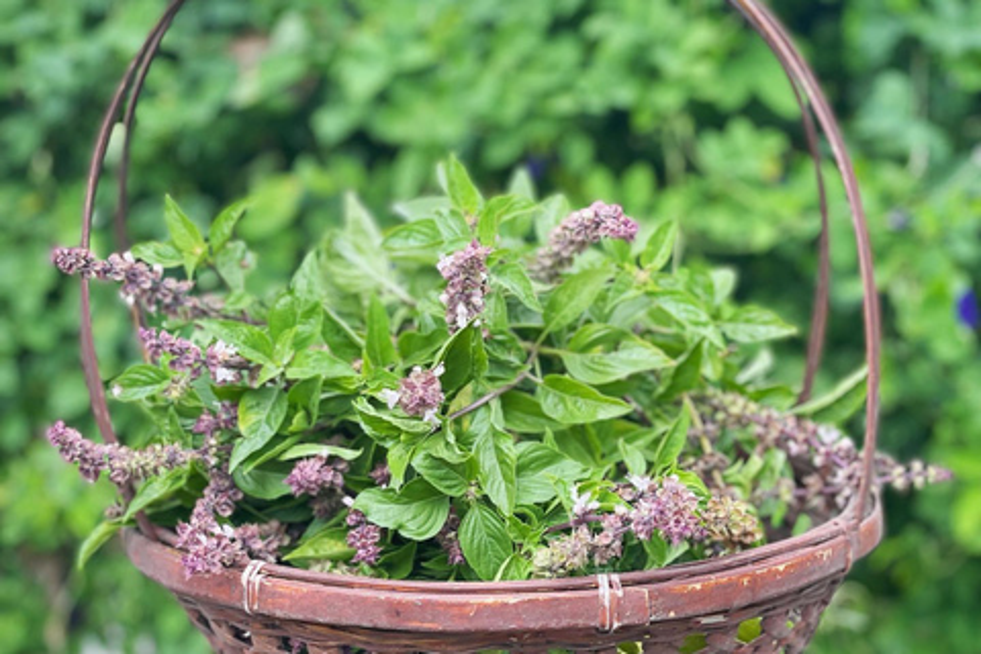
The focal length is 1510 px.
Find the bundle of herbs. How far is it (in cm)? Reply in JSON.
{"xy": [460, 399], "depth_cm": 62.3}
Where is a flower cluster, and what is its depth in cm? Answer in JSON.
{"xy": [810, 454], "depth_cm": 70.5}
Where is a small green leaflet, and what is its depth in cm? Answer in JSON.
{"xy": [614, 362], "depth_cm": 64.0}
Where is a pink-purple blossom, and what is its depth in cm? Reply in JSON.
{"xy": [135, 283], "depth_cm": 62.2}
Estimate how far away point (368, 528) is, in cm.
59.0
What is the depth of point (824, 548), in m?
0.599
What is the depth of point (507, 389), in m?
0.633
